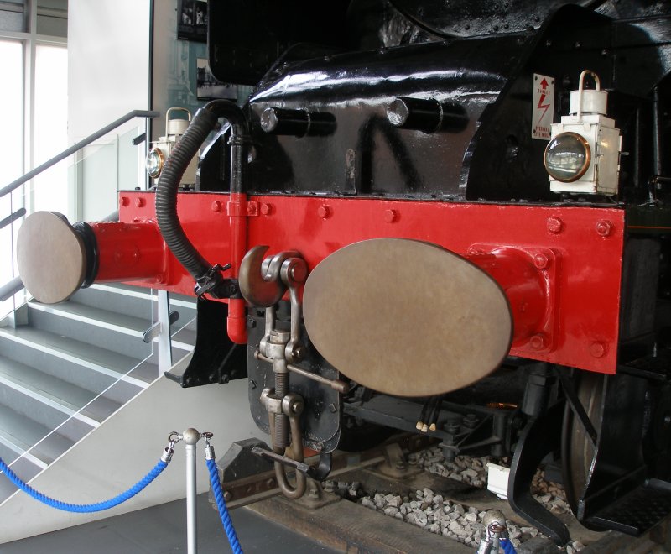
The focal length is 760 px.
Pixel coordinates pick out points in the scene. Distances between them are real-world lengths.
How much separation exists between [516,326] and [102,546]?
7.21ft

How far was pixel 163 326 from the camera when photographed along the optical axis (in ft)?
12.2

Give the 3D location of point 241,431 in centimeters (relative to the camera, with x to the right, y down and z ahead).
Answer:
(-47, 78, 384)

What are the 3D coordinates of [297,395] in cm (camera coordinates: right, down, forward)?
(-12, 37, 237)

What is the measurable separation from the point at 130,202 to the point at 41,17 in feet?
21.1

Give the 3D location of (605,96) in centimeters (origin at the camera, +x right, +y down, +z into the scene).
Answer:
(64, -43, 181)

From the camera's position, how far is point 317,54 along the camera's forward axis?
127 inches

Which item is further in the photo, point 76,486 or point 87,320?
point 87,320

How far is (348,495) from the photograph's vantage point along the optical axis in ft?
11.2

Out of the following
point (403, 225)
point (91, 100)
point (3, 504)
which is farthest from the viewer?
point (91, 100)

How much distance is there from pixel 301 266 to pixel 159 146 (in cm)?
97

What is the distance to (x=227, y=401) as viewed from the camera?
379 cm

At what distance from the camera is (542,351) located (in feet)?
5.82

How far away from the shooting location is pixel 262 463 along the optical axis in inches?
120

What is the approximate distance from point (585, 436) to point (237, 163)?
1379mm

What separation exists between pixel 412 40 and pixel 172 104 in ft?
6.99

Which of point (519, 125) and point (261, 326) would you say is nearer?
point (519, 125)

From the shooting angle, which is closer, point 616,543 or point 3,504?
point 616,543

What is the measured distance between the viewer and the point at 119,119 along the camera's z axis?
171 inches

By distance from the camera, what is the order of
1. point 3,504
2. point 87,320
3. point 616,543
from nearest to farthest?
1. point 616,543
2. point 3,504
3. point 87,320

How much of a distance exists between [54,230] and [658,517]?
6.62 ft

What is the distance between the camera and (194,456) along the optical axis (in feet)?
7.55

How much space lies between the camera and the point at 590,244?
67.2 inches
